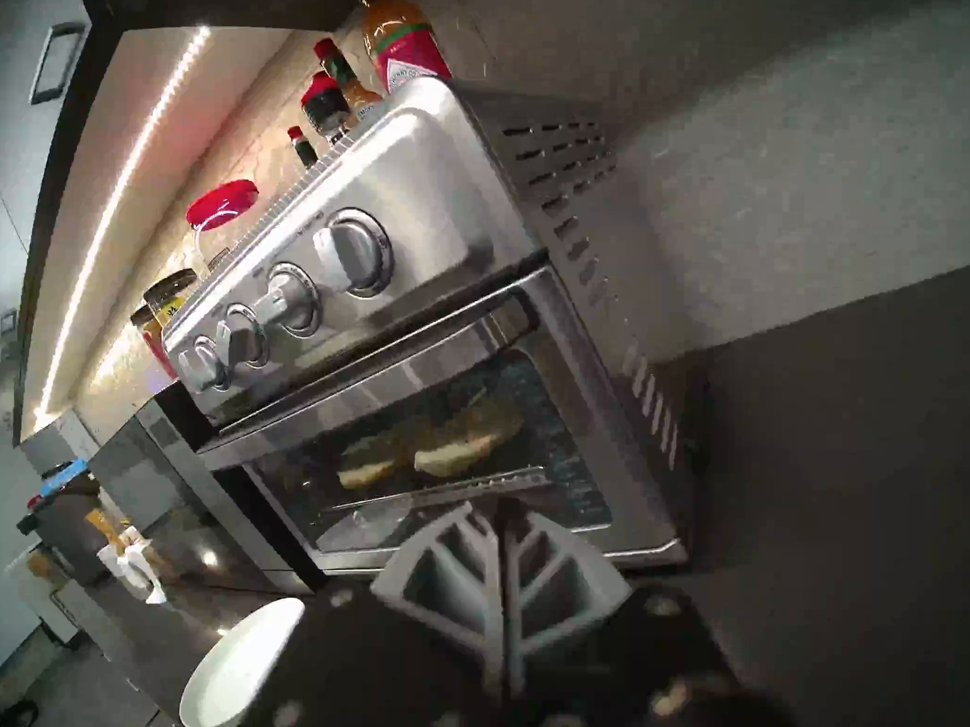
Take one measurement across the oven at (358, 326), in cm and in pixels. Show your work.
Real size ≈ 57.8 cm
Endpoints: (164, 332), (682, 318)
Size in the image = √((682 − 164)² + (332 − 318)²) = 518 px
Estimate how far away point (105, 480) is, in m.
0.702
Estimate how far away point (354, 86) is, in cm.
42.5
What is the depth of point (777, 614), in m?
0.246
